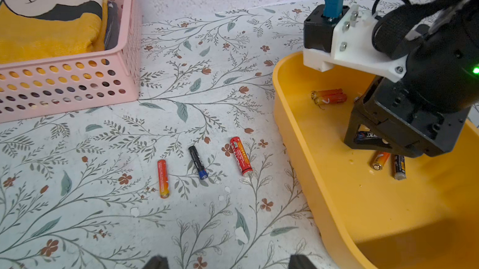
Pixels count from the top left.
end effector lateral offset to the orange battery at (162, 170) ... Left by 82 mm.
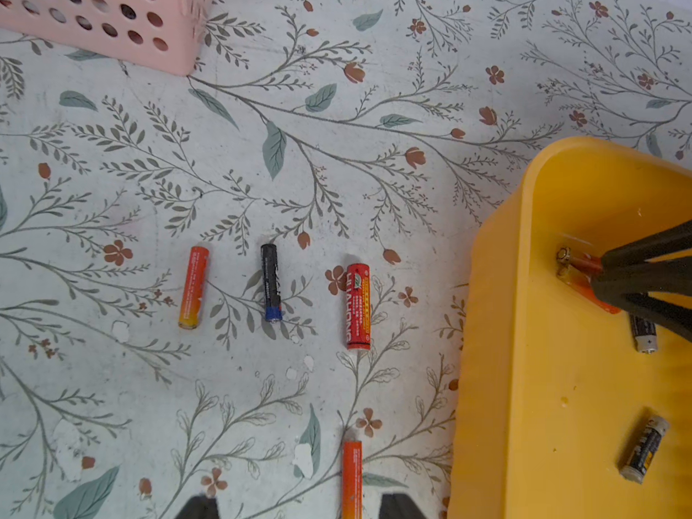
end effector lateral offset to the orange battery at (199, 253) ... Left by 61 mm.
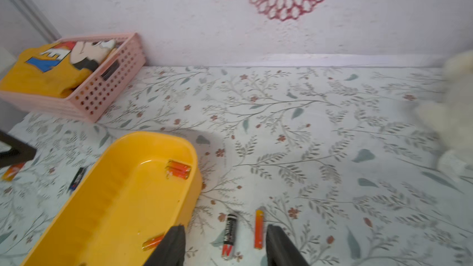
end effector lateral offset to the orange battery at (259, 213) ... Right by 45 mm.
